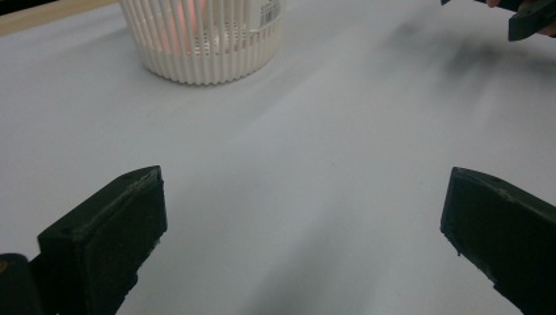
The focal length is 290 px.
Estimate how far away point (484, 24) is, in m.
0.405
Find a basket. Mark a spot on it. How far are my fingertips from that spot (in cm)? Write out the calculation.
Where the fingertips would meet: at (302, 176), depth ≈ 11.4 cm
Basket: at (203, 55), depth ≈ 22.9 cm
Forward = object depth - fingertip depth = 22.9 - 11.4 = 11.5 cm
Right of the fingertips ≈ -6.9 cm
Down from the fingertips ≈ -9.0 cm
Straight-line distance = √(forward² + right² + down²) = √(11.5² + (-6.9)² + (-9.0)²) = 16.2 cm
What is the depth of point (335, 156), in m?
0.222
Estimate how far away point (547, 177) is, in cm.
22.7
